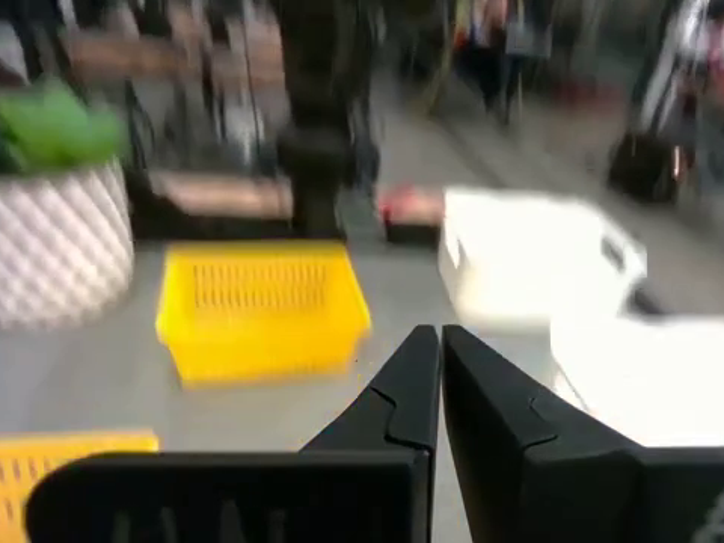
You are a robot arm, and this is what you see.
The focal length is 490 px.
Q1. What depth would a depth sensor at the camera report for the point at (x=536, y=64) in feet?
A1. 13 ft

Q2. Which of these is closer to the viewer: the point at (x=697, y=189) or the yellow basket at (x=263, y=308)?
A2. the yellow basket at (x=263, y=308)

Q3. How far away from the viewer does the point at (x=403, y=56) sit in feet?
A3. 13 ft

